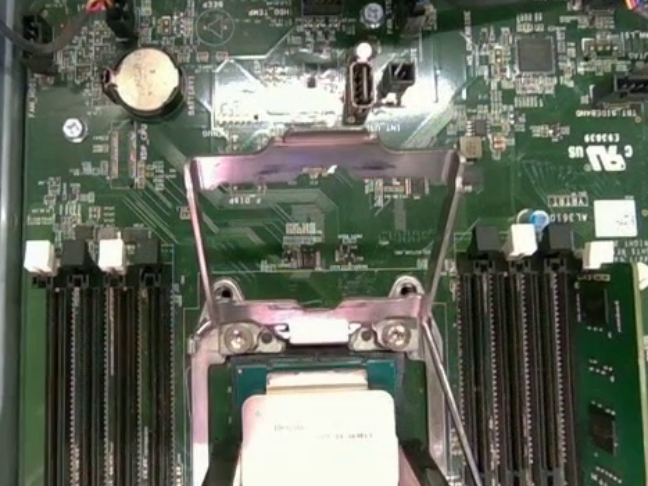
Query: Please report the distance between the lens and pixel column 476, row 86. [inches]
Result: 6.9 inches
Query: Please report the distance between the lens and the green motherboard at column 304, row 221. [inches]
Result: 6.7 inches
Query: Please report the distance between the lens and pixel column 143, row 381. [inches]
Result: 6.4 inches
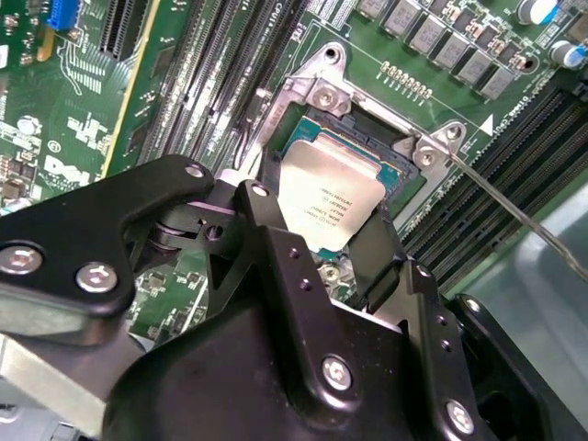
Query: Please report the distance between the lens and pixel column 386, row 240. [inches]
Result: 5.3 inches
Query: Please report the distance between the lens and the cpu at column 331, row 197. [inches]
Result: 5.7 inches
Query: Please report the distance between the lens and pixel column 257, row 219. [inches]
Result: 3.8 inches
